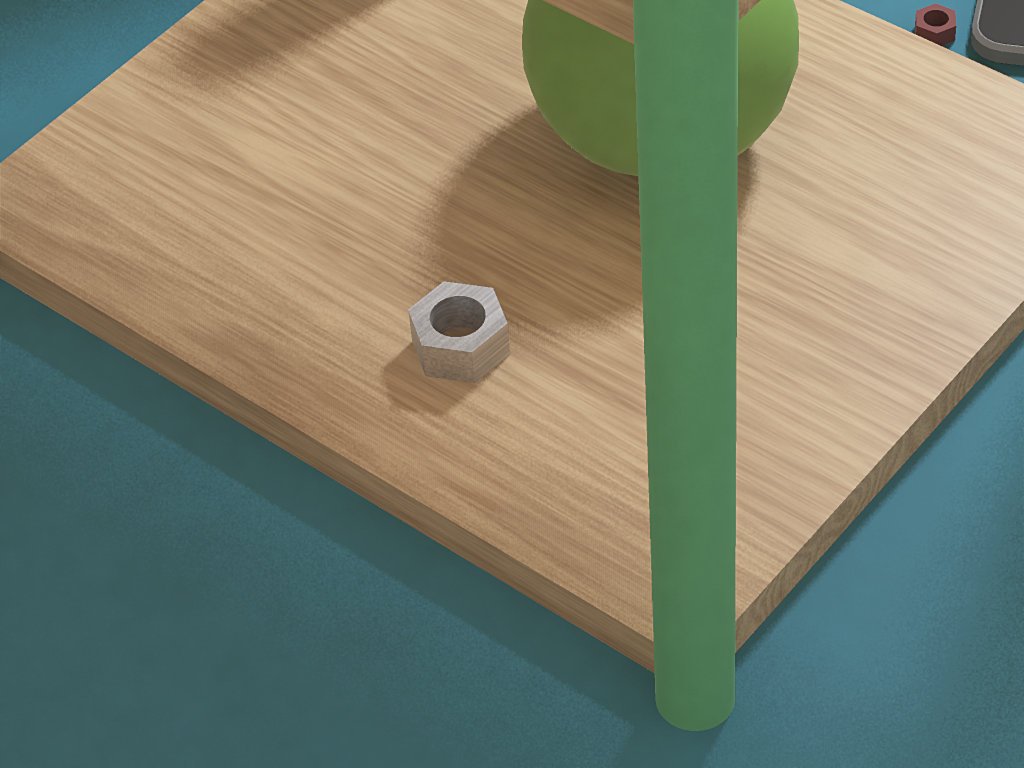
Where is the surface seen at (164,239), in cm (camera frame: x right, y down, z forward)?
(-10.6, -4.4, 84.9)

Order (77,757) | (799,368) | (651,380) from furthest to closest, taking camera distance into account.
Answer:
(799,368)
(77,757)
(651,380)

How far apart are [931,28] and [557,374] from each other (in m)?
0.195

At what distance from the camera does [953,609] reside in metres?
0.757

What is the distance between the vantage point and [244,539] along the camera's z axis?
0.788 metres

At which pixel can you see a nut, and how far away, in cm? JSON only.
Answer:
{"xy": [453, 314], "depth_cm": 81.3}

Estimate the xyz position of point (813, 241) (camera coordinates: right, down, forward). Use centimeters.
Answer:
(9.0, -4.3, 83.3)

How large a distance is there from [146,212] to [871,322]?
0.225 meters

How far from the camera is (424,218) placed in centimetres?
84.8

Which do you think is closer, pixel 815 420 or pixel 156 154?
pixel 815 420

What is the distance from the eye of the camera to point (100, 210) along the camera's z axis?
859 millimetres

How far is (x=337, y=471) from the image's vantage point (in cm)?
79.6

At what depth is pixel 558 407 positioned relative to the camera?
0.795 metres

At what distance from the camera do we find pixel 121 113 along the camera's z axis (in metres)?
0.888

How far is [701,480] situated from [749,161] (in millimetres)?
220

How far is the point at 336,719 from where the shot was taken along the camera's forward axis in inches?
29.33

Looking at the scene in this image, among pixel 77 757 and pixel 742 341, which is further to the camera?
pixel 742 341
